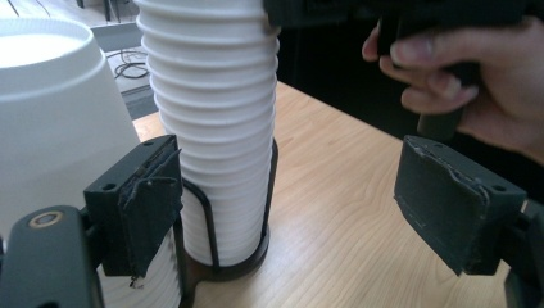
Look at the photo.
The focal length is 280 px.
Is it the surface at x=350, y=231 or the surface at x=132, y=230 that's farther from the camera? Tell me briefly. The surface at x=350, y=231 is further away.
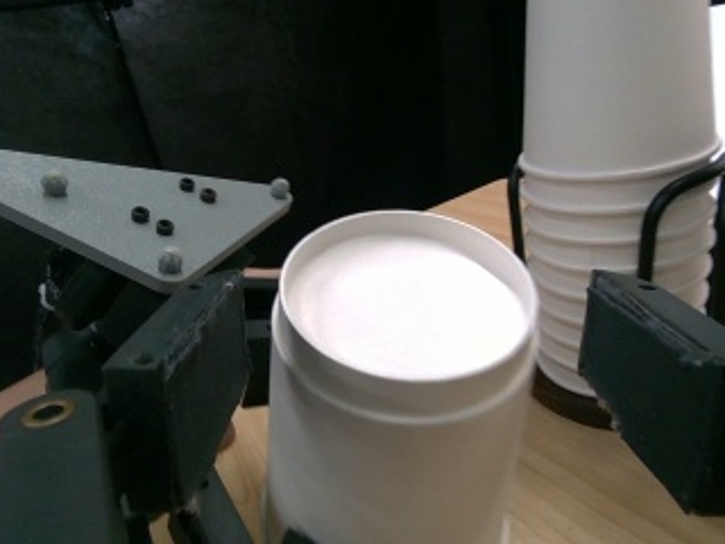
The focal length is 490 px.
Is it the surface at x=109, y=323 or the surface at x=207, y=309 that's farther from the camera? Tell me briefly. The surface at x=109, y=323 is further away.
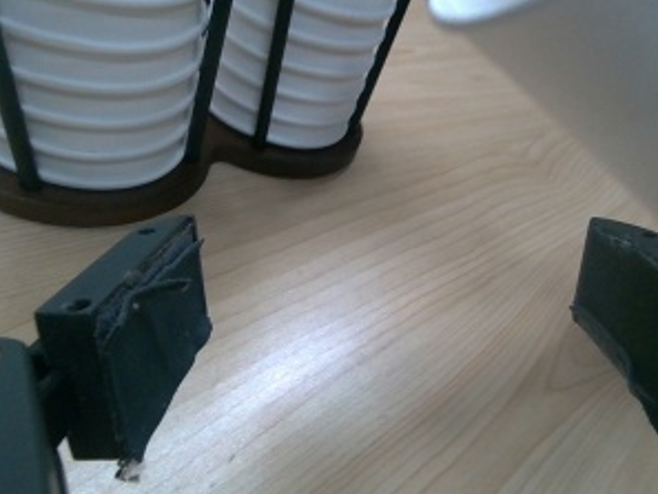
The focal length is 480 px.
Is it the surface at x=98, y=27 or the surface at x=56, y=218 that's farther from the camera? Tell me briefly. The surface at x=56, y=218 is further away.
